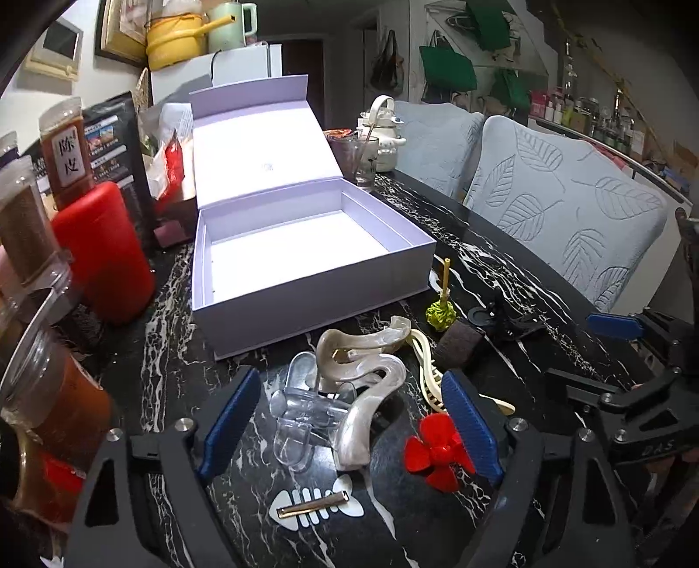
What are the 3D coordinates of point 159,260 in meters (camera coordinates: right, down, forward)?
(-0.288, -0.054, 0.335)

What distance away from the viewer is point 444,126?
691 millimetres

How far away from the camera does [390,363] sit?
0.552 ft

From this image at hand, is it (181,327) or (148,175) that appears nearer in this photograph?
(181,327)

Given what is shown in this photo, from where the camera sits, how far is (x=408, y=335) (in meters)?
0.20

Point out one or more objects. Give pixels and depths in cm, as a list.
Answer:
- empty lavender box [306,280]: 20.1 cm

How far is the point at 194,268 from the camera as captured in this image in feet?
0.70

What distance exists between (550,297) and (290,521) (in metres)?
0.35

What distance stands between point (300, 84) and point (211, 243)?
34.5cm

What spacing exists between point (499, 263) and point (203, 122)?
0.53 meters

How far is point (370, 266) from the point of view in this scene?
0.22m

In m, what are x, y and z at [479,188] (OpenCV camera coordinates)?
(0.290, -0.239, 0.510)

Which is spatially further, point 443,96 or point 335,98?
point 335,98

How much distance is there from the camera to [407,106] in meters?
0.81

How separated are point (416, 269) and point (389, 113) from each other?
0.49 metres

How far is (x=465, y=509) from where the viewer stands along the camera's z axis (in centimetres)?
11.8

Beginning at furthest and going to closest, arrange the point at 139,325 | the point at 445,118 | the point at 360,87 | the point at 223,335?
the point at 360,87 → the point at 445,118 → the point at 139,325 → the point at 223,335

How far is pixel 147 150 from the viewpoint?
1.359 feet
